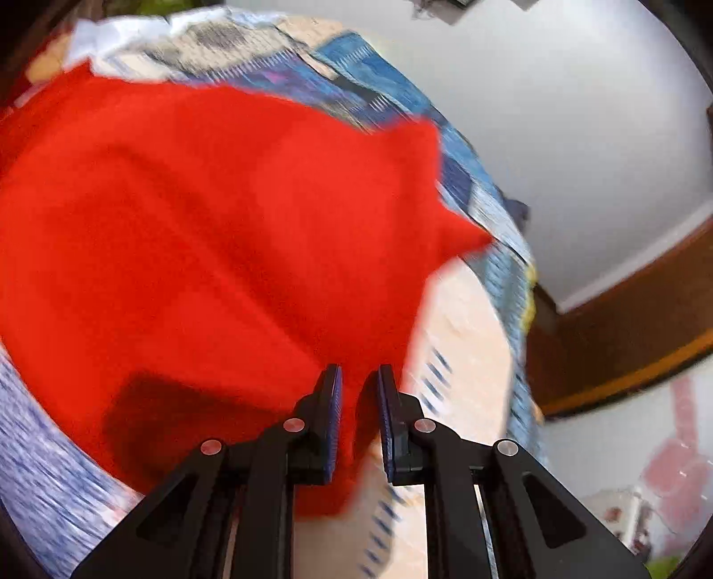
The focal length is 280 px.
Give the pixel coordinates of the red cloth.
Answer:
(200, 230)

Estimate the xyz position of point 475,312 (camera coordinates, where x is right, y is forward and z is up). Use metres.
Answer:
(0.090, 0.199, -0.009)

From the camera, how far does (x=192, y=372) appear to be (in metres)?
0.102

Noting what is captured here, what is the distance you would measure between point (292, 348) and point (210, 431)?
0.056 m

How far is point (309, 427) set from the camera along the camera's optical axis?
2.93 inches

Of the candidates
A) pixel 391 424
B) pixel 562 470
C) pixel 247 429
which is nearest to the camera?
pixel 391 424

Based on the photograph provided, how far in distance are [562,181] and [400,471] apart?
1652mm

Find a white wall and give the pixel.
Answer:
(579, 110)

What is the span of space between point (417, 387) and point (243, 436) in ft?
0.350

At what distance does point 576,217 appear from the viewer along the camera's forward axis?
1.204 metres

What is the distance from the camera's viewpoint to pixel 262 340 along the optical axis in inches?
4.77

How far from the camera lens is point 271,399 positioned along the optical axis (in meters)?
0.110

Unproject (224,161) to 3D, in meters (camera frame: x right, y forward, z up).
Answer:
(-0.083, 0.139, 0.086)

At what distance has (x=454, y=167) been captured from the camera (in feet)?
1.221

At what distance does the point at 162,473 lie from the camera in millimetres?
79

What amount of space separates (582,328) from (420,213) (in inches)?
80.57

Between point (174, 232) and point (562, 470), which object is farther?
point (562, 470)

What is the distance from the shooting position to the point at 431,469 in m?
0.061

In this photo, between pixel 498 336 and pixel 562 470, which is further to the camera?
pixel 562 470
